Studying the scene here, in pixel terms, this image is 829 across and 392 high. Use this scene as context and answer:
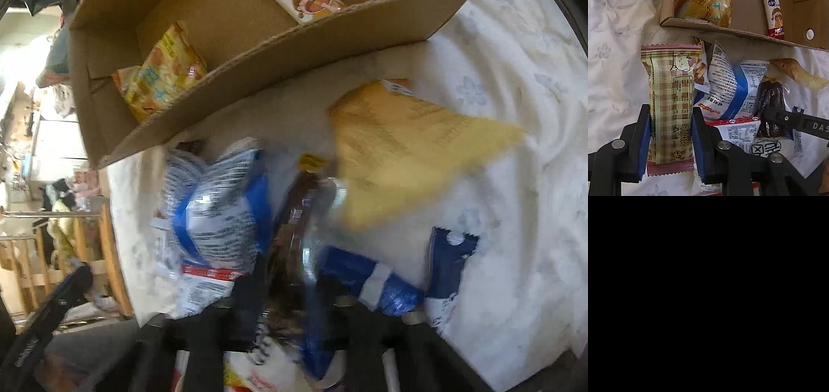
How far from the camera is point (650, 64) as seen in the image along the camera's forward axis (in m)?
0.096

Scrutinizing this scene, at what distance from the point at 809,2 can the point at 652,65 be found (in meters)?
0.340

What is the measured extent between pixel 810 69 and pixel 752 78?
19.8cm

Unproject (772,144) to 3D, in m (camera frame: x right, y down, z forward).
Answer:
(0.087, 0.064, 0.219)

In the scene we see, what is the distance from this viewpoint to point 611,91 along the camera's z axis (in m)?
0.192

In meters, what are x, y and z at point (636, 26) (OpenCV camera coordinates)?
(-0.095, -0.094, 0.206)

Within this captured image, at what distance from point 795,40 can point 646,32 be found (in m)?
0.292

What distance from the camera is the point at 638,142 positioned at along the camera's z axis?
79mm

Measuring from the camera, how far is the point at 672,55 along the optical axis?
0.103 metres

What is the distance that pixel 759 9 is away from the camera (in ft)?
0.923

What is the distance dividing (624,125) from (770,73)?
243mm

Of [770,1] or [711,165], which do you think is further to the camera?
[770,1]

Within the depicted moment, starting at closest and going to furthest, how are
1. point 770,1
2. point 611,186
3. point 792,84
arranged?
point 611,186
point 770,1
point 792,84

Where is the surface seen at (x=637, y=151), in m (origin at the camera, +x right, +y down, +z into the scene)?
(-0.031, 0.026, 0.074)

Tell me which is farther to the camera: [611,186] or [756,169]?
[756,169]

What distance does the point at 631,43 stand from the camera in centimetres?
20.1

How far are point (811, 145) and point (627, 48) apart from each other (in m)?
0.376

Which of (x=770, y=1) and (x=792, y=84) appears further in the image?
(x=792, y=84)

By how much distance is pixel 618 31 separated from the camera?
199 millimetres

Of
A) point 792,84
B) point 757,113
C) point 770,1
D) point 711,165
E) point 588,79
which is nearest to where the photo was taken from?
point 711,165

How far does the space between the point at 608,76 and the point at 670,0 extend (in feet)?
0.396

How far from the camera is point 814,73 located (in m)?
0.329

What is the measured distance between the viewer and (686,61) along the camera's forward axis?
104 millimetres
